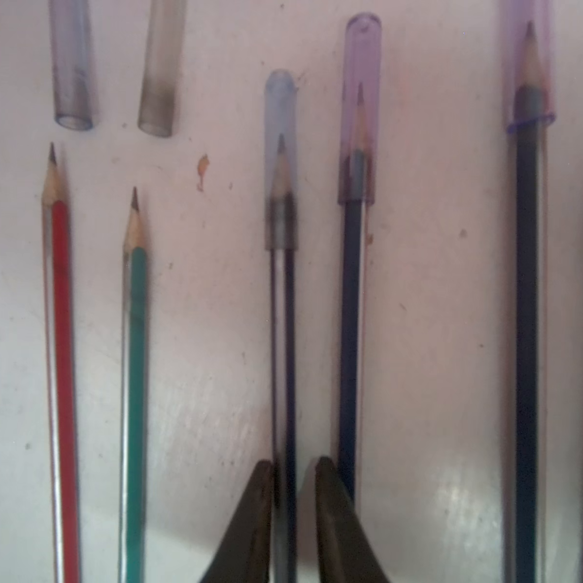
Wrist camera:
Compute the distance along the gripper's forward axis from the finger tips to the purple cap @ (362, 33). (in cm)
4.9 centimetres
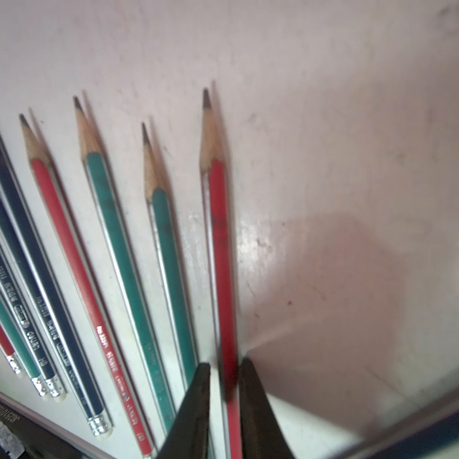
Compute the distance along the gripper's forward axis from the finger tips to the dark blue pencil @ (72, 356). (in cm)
3.5 centimetres
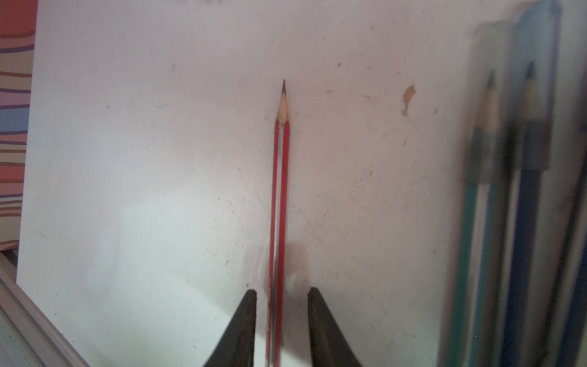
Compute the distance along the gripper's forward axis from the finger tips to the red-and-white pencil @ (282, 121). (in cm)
3.9 centimetres
